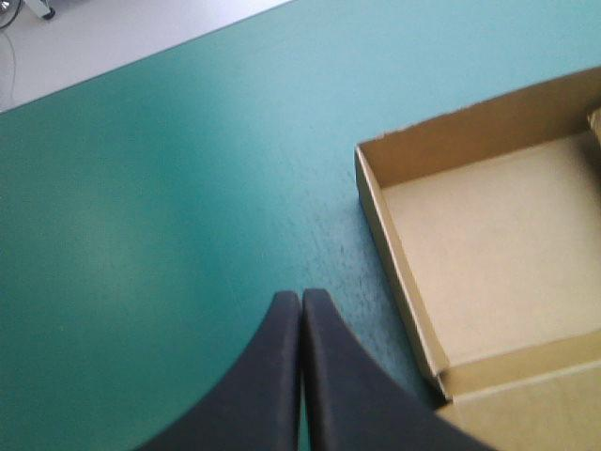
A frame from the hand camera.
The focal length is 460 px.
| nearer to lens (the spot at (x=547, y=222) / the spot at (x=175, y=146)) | The spot at (x=547, y=222) |
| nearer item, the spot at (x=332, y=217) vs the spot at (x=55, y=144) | The spot at (x=332, y=217) |
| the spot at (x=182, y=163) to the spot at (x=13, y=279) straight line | 210 mm |
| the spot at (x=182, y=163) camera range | 510 mm |
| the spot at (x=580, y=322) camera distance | 385 mm |
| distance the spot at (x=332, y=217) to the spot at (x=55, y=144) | 338 mm |
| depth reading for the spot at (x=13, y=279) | 488 mm |
